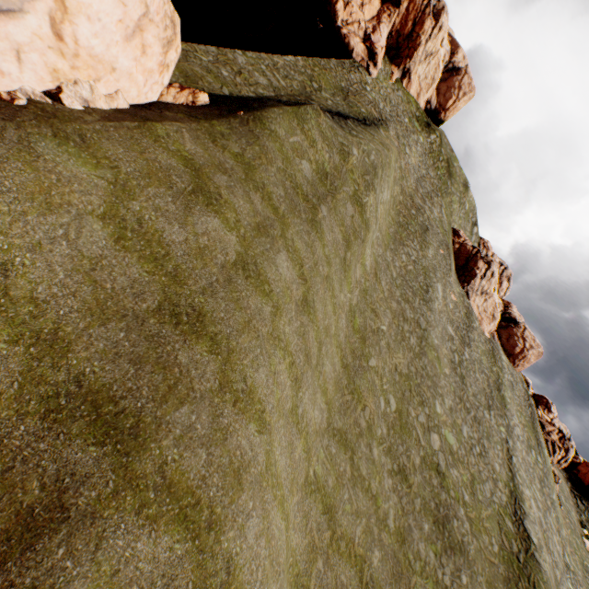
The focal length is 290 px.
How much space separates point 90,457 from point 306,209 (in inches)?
545

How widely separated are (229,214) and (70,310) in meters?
6.21

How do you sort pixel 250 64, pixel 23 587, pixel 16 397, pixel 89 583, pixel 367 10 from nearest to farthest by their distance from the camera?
pixel 23 587
pixel 89 583
pixel 16 397
pixel 250 64
pixel 367 10

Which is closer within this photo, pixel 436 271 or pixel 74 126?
pixel 74 126

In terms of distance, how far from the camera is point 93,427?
6.87 m

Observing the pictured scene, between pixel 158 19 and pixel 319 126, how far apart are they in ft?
34.8

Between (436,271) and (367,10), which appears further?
(367,10)

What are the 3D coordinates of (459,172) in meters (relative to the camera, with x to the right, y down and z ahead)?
(33.64, -24.83, 59.97)

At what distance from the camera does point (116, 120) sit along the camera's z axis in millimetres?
10477

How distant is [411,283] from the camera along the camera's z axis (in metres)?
30.6

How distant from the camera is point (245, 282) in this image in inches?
442

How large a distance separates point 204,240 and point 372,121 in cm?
3282

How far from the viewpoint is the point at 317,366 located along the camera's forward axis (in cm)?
1489

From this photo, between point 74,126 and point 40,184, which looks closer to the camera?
point 40,184

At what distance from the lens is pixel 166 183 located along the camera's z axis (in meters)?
10.2

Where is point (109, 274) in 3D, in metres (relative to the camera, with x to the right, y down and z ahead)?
(-5.23, -0.56, 8.30)

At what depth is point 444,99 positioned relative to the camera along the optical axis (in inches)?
2192

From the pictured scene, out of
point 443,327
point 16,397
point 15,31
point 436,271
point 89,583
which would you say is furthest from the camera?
point 436,271

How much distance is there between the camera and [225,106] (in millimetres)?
15914

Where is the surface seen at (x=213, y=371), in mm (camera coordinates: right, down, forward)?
(-2502, 2361, 9047)

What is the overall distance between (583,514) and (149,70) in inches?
2873

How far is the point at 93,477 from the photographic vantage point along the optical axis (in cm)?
647

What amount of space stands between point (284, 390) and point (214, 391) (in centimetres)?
358
